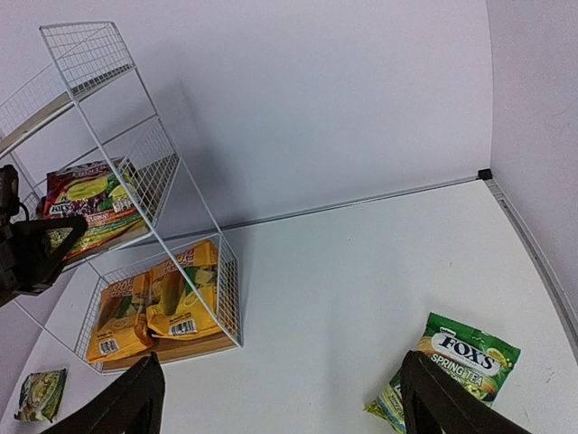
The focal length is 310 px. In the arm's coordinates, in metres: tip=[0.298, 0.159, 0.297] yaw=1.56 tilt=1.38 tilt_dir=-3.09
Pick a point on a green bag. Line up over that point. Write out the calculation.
Green bag: at (460, 366)
Spot straight below the gripper: below the picture
Gap right in the picture ≈ 0.131 m
Gap up in the picture ≈ 0.082 m
Picture right, in the arm's axes = (cos(yaw), sin(yaw)) = (cos(1.56), sin(1.56)) = (0.011, 1.000)
Picture up, in the arm's axes = (-sin(yaw), cos(yaw)) = (-1.000, 0.011)
Move = gap right × picture right + gap up × picture up = 0.131 × (0.011, 1.000) + 0.082 × (-1.000, 0.011) = (-0.081, 0.132) m
New position = tip + move = (0.298, 0.159) + (-0.081, 0.132) = (0.217, 0.291) m
Distance to move = √((-0.081)² + 0.132²) = 0.155 m
Lined up before the move (within 0.02 m)? 0.155 ≥ 0.02, so no
